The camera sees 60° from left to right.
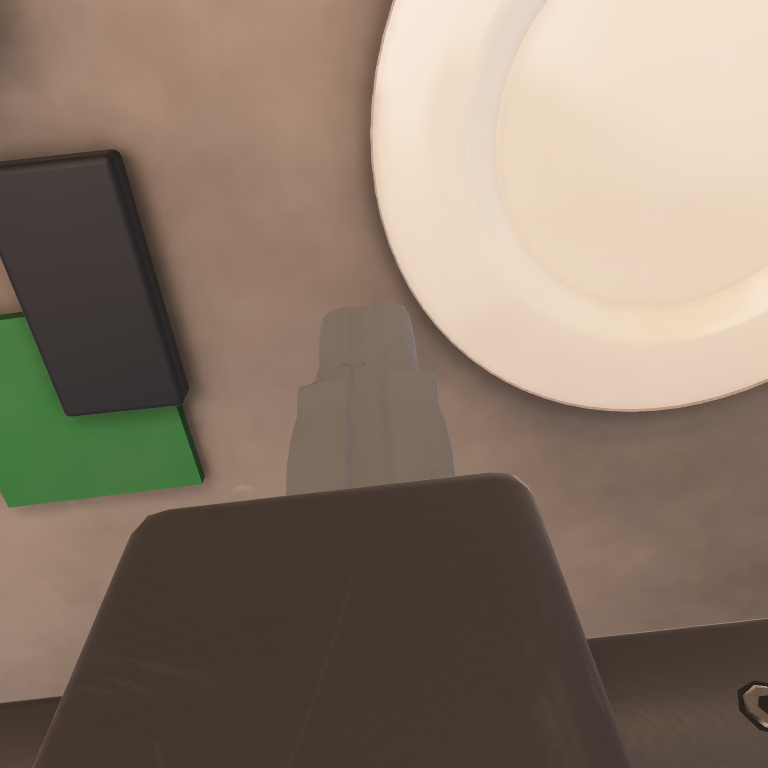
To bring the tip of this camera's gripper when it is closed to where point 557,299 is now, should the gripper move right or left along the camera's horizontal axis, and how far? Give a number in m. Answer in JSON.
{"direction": "right", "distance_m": 0.072}

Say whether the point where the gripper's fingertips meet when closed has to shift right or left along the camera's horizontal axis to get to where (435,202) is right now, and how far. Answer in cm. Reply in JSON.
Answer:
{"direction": "right", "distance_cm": 2.2}

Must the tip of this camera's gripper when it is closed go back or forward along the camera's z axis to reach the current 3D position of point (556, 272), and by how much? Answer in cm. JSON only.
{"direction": "forward", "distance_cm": 8.6}

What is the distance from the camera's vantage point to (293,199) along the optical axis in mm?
242

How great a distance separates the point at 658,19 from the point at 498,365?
5.08 inches

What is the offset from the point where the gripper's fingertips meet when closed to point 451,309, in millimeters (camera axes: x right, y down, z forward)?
(30, -16, 84)

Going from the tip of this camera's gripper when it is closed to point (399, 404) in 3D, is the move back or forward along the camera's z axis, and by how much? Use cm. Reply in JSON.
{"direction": "back", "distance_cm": 4.8}

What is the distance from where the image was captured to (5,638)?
354 mm

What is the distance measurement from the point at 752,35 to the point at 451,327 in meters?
0.14

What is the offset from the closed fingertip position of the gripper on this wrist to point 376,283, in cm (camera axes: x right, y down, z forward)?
(0.1, -2.7, 9.2)

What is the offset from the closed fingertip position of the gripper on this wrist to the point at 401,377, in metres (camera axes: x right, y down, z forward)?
(0.007, 0.011, -0.040)

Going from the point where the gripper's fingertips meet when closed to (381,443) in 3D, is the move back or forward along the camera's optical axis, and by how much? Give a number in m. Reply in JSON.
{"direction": "back", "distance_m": 0.057}

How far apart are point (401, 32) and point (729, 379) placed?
18.7cm

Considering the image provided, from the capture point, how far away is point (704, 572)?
0.35 meters

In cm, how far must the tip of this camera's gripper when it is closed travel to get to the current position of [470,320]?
9.5

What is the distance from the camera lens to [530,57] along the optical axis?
0.22m

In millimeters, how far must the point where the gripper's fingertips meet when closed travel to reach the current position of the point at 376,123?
88

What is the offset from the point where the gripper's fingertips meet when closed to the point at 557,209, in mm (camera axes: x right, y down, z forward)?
(68, -52, 74)

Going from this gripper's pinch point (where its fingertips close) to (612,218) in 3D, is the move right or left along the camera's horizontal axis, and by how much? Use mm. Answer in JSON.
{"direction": "right", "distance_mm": 89}

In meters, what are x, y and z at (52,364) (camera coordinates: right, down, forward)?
(-0.129, -0.008, 0.257)
